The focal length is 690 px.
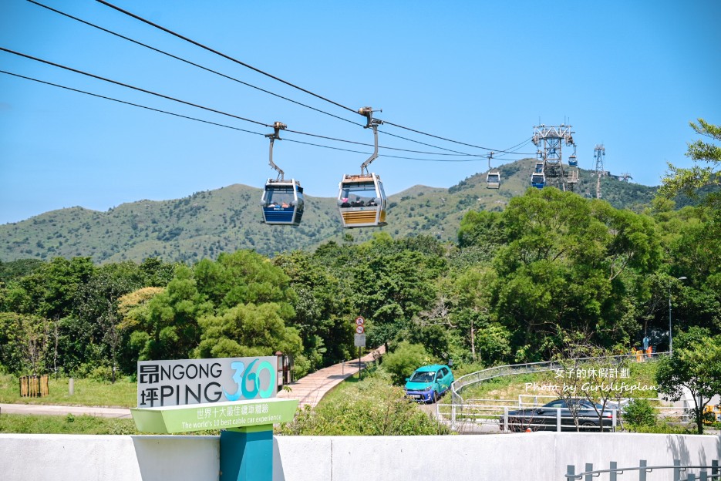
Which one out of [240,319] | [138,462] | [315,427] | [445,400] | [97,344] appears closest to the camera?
[138,462]

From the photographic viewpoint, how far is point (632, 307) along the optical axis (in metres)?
38.7

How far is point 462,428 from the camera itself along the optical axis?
1948 centimetres

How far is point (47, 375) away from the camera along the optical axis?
1599 inches

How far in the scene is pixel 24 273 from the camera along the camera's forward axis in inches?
2798

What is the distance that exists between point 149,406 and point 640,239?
33.3m

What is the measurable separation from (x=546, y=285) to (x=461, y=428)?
1747 cm

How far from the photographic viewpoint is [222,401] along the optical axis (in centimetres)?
945

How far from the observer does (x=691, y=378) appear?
19.6 meters

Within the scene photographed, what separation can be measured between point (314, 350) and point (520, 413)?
20295 millimetres

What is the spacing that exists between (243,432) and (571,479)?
16.1 ft

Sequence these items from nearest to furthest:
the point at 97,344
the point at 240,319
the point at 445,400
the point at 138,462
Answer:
1. the point at 138,462
2. the point at 445,400
3. the point at 240,319
4. the point at 97,344

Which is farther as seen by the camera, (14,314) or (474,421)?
(14,314)

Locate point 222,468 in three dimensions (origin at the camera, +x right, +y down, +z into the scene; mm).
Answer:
(-1867, 3082, 9312)

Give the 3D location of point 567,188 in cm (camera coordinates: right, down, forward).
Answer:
(2331, -585, 7738)

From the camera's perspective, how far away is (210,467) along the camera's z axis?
9250 mm

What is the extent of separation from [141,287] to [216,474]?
42595mm

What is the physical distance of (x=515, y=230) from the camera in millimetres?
37375

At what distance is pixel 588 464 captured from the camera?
10.3 metres

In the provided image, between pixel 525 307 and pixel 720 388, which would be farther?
pixel 525 307

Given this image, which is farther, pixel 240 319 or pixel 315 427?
pixel 240 319

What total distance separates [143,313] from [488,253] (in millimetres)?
35591

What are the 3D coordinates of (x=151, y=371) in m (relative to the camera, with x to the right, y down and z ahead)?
(-2.78, 1.74, 9.17)
